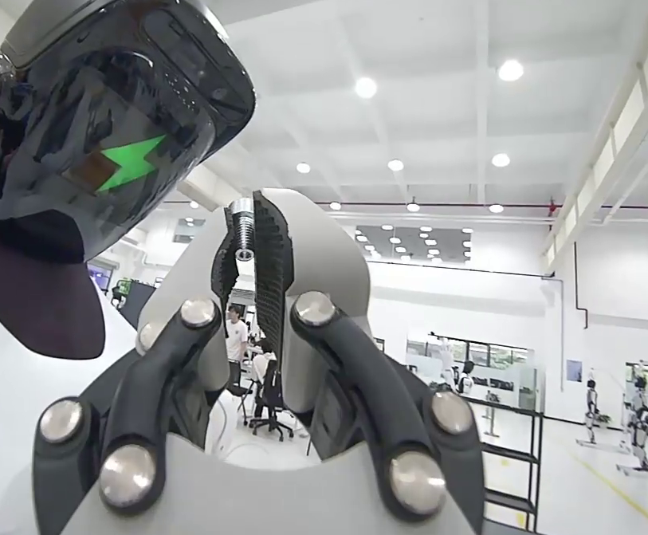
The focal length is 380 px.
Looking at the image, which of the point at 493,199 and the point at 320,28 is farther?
the point at 493,199

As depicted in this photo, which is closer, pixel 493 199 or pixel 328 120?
pixel 328 120

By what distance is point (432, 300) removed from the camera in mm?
7493

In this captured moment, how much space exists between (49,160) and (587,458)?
21.033ft

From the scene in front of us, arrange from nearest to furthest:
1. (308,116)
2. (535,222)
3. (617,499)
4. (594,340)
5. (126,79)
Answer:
1. (126,79)
2. (617,499)
3. (308,116)
4. (594,340)
5. (535,222)

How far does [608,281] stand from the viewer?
698.8 centimetres

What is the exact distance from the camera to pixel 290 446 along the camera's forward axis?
4226 millimetres

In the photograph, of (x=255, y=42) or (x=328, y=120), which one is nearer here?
(x=255, y=42)

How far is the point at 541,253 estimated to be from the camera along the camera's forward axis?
749.7 cm

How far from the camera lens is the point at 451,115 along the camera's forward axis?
582.7cm

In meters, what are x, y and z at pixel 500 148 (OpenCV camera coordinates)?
(2.832, -1.923, 6.364)

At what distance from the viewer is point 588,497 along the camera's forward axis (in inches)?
159.72

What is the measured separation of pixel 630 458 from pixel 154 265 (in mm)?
7215

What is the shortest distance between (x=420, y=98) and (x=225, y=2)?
9.953 feet

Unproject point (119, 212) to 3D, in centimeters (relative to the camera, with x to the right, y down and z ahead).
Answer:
(-16.3, -4.1, 28.3)

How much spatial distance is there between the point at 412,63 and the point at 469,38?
0.75 m

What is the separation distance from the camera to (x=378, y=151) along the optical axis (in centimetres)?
668.2

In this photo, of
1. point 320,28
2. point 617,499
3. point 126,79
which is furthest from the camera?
point 320,28

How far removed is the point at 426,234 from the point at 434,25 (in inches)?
160.19

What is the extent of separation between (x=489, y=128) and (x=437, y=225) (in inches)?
89.16

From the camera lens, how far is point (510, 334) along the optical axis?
23.438 feet

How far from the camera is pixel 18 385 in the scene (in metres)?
0.20

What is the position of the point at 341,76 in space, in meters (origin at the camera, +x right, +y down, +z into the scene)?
(0.215, -2.707, 5.271)
